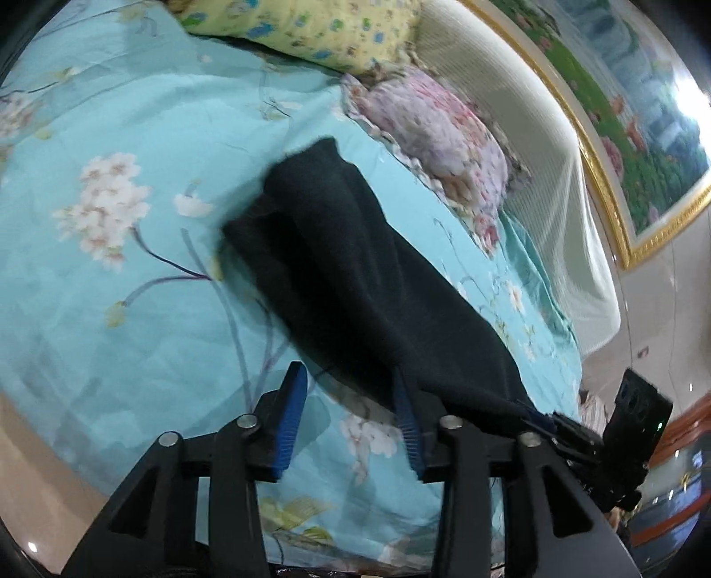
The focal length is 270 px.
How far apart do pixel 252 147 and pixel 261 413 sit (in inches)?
7.34

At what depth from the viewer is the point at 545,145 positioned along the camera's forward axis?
0.46m

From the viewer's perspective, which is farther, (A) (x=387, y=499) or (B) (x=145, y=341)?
(A) (x=387, y=499)

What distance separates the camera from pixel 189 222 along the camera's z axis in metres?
0.13

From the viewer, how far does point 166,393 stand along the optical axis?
94mm

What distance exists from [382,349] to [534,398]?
43.6 cm

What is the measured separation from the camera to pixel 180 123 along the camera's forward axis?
0.14m

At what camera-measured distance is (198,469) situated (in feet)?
0.20

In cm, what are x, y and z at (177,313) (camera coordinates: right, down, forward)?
(-8.0, 0.7, 10.9)

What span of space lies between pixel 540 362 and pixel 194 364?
25.22 inches

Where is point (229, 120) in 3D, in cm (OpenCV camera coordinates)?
(-10.0, -14.9, 17.7)

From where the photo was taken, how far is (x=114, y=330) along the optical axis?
0.09 m

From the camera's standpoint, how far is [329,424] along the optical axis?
13.8cm

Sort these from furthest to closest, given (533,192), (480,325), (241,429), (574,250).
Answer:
(574,250), (533,192), (480,325), (241,429)

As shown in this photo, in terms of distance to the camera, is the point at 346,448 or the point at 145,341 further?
the point at 346,448

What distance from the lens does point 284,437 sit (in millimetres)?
77

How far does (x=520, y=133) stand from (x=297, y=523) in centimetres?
76.4
